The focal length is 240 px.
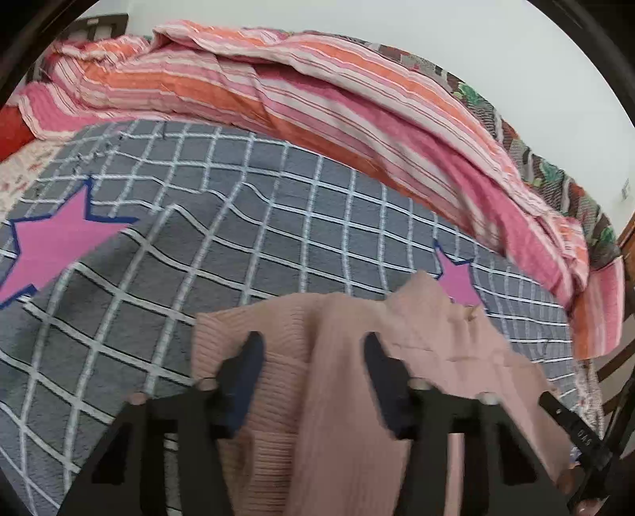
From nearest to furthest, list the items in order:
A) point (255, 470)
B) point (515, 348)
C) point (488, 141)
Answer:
point (255, 470), point (515, 348), point (488, 141)

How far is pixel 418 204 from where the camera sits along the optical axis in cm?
29.6

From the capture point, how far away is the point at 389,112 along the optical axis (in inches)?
10.26

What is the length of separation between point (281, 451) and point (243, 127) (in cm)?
36.5

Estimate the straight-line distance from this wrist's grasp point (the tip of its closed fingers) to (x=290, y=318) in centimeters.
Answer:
1.9

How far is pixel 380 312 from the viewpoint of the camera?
0.607 ft

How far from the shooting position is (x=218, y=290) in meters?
0.161

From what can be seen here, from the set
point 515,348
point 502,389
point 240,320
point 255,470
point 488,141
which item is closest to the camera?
point 255,470

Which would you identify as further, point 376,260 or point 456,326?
point 376,260

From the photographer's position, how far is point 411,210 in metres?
0.289

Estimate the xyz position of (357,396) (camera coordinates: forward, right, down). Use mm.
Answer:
(112, 22, 62)

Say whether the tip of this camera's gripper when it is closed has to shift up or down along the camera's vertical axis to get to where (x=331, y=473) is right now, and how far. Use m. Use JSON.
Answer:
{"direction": "down", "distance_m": 0.052}

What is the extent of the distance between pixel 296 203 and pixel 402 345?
0.587 feet

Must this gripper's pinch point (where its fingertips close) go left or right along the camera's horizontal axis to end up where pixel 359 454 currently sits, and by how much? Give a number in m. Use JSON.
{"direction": "right", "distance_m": 0.022}

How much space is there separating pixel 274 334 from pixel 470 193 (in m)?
0.342

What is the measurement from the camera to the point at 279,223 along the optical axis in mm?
237

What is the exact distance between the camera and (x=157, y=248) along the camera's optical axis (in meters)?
0.149

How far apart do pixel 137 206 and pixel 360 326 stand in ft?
0.709

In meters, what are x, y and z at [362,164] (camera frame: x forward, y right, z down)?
(0.304, 0.067, -0.151)

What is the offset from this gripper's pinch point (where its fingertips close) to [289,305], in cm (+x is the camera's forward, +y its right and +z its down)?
(1.6, -1.5, -1.7)

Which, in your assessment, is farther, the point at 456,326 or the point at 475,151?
the point at 475,151

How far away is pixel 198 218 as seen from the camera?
179 mm

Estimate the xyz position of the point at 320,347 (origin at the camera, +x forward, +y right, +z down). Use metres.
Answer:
(0.126, 0.004, 0.038)

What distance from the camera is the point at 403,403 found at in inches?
2.85

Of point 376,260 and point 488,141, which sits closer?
point 376,260

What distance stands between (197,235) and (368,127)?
25.0 centimetres

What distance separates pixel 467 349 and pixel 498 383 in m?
0.050
